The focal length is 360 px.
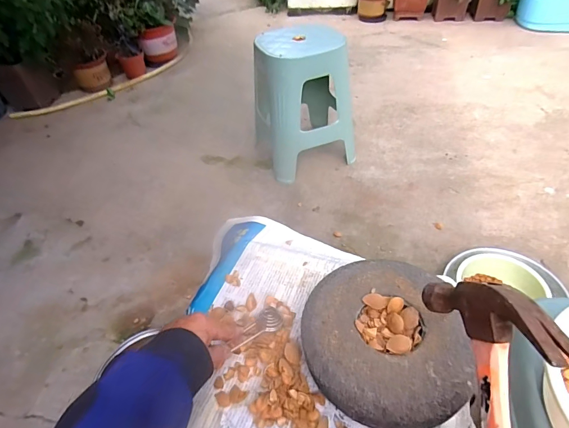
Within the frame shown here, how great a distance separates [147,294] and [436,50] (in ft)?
7.007

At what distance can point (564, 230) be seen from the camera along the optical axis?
3.714 ft

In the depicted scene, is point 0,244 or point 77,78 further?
point 77,78

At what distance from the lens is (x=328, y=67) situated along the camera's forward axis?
1195 millimetres

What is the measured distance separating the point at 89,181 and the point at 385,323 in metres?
1.443

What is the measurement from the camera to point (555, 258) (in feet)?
3.499

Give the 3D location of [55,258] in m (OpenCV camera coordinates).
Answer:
(-0.771, 0.151, 1.208)

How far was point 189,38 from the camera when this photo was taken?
8.224 ft

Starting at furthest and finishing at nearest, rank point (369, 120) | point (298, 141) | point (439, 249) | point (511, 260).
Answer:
1. point (369, 120)
2. point (298, 141)
3. point (439, 249)
4. point (511, 260)

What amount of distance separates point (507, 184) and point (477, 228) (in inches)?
10.71

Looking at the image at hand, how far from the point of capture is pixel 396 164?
4.717ft

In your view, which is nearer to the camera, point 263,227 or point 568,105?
point 263,227

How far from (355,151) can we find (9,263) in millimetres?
1326

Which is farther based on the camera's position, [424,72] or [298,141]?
[424,72]

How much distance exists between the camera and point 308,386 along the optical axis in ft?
1.397

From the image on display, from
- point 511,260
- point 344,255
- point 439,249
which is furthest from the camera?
point 439,249

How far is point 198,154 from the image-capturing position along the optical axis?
1581 millimetres

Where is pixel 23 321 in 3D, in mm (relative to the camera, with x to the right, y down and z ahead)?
(-750, 308, 1029)

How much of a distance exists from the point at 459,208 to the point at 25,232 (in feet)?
5.071

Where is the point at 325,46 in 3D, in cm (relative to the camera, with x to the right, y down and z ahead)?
(13.5, -55.3, 118.5)

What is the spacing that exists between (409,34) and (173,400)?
103.79 inches

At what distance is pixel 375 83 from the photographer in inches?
76.20

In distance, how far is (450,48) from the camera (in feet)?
7.285
